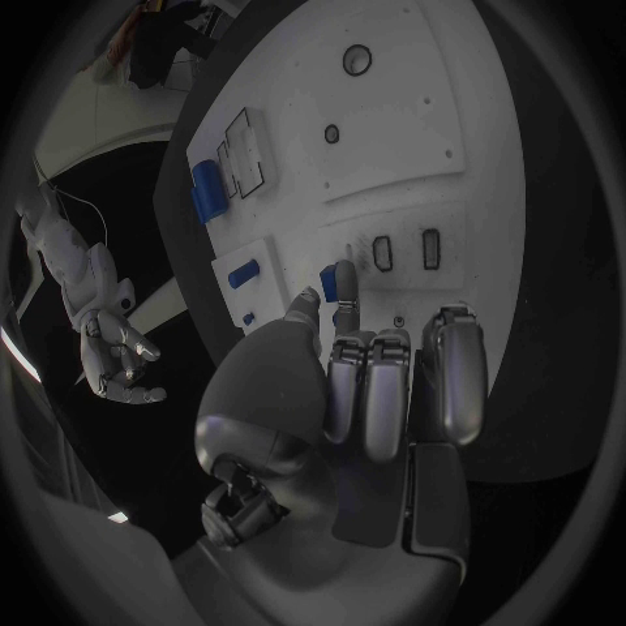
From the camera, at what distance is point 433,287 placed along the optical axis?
0.384 feet

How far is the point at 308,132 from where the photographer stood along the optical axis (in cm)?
11.5

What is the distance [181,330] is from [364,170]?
145.0 cm

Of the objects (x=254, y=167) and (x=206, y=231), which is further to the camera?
(x=206, y=231)

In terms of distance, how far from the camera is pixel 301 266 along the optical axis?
18.8 centimetres

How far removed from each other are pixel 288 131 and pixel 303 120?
1.7cm

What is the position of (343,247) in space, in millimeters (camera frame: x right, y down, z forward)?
(23, -45, 144)

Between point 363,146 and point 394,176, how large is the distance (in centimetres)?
2.7

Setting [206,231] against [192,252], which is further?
[192,252]

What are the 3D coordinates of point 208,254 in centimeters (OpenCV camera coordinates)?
(-20.7, -9.1, 29.9)

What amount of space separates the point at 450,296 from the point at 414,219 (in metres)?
0.058

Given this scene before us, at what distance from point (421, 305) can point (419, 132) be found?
0.348 feet

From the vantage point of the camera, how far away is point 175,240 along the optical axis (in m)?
0.377

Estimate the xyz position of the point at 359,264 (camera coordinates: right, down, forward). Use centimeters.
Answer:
(3.6, -3.3, 14.3)

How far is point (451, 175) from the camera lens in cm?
8.3

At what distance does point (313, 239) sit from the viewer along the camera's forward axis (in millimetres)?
165

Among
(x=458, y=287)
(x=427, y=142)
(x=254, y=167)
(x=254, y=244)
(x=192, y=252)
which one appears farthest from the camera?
(x=192, y=252)

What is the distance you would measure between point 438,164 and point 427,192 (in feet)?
0.062

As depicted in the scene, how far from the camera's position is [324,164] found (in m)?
0.121

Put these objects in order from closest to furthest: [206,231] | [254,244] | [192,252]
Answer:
[254,244] → [206,231] → [192,252]

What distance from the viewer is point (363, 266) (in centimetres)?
14.3

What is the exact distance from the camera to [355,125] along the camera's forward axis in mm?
95
